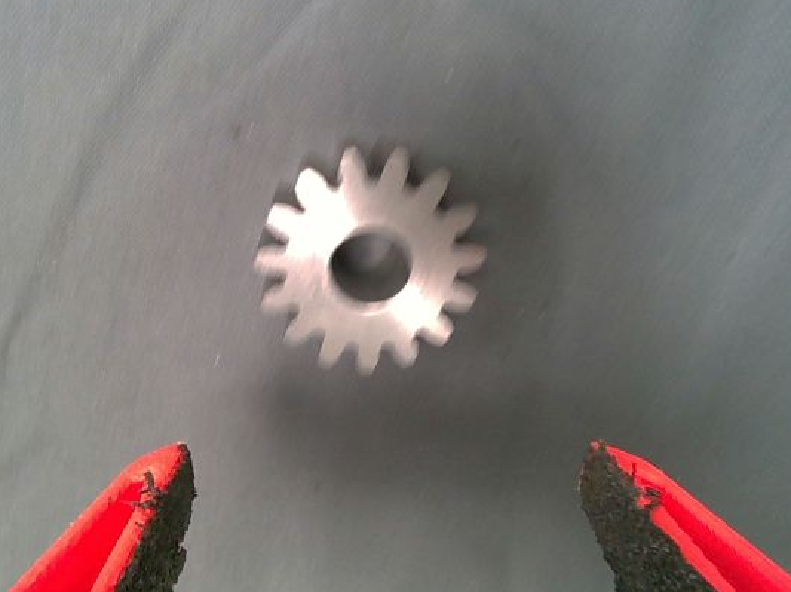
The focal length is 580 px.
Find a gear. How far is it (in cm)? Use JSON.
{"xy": [388, 209], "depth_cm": 10.2}
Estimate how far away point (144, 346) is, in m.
0.138
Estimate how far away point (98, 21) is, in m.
0.110
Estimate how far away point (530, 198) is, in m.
0.127
